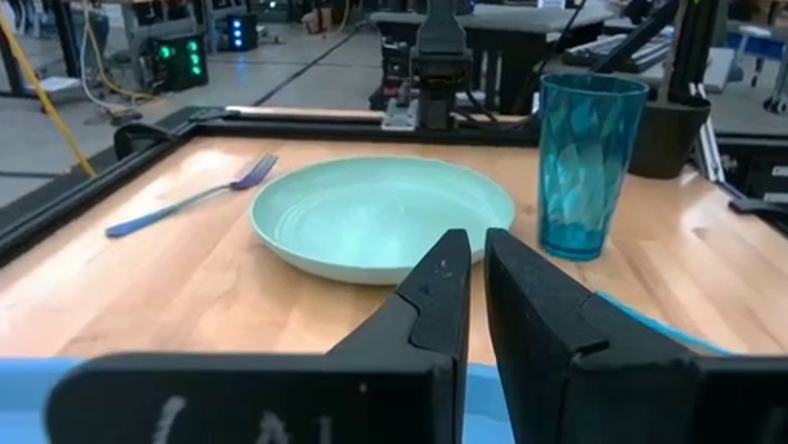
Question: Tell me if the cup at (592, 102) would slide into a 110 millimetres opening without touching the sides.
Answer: Yes.

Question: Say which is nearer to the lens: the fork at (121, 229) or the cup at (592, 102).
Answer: The cup.

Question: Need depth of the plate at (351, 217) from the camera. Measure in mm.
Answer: 507 millimetres.

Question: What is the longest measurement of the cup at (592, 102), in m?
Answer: 0.17 metres.

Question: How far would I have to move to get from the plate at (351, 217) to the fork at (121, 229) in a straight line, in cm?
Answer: 22 centimetres.

